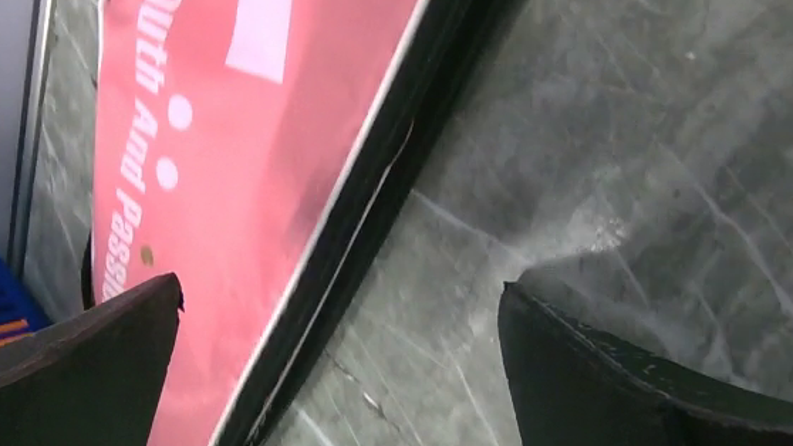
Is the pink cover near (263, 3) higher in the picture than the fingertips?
Yes.
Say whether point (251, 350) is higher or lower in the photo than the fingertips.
Point (251, 350) is lower in the photo.
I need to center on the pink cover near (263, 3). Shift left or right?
The pink cover near (263, 3)? left.
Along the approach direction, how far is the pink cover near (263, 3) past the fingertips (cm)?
The pink cover near (263, 3) is 7.6cm ahead.
